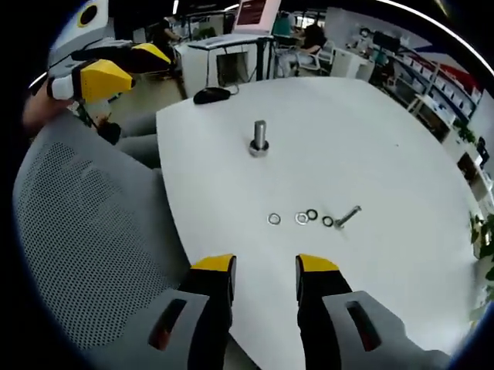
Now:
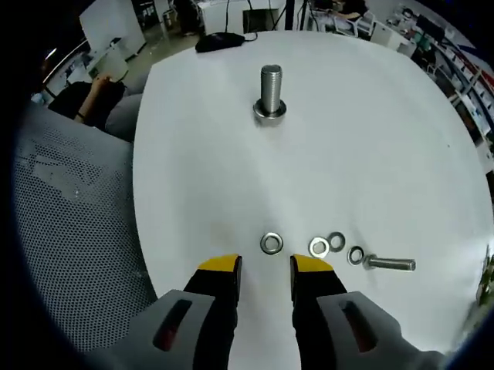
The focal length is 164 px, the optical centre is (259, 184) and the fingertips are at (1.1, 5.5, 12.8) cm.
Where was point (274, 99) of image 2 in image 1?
[262, 140]
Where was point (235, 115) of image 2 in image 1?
[237, 151]
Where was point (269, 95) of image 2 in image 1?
[259, 138]
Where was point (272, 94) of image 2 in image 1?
[261, 137]
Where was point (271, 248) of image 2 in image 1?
[273, 221]
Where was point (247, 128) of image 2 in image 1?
[244, 159]
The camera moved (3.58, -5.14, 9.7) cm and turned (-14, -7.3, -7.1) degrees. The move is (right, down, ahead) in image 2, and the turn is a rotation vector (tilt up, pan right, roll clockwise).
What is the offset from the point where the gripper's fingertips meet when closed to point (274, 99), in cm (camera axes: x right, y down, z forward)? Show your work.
Match in image 1: (262, 140)
Lens distortion: small
Corrected for the turn = (262, 140) rotated by (14, 7.3, 7.1) degrees = (293, 94)
Shift in x = 293 - 274 = 19 px
Pixels from centre = 293 - 259 = 34 px
Depth = (focal length · move right - pixels from centre · move ahead) / shift = (164 · 3.58 - 34 · 9.7) / 19 = (587.12 - 329.8) / 19 = 257.32 / 19 = 13.5 cm
Right of the camera ≈ 1.4 cm
Down from the camera ≈ -7.8 cm
Offset = (right, down, depth) - fingertips = (1.4, -7.8, 13.5) - (1.1, 5.5, 12.8) = (0.3, -13.3, 0.7) cm
Between the fingers? no
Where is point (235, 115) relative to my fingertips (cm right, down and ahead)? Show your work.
Match in image 1: (237, 151)
Lens distortion: small
Corrected for the turn = (237, 151) rotated by (14, 7.3, 7.1) degrees = (264, 105)
Shift in x = 264 - 235 = 29 px
Pixels from centre = 264 - 259 = 5 px
Depth = (focal length · move right - pixels from centre · move ahead) / shift = (164 · 3.58 - 5 · 9.7) / 29 = (587.12 - 48.5) / 29 = 538.62 / 29 = 18.6 cm
Right of the camera ≈ -2.9 cm
Down from the camera ≈ -8.5 cm
Offset = (right, down, depth) - fingertips = (-2.9, -8.5, 18.6) - (1.1, 5.5, 12.8) = (-4.0, -14.0, 5.8) cm
Between the fingers? no
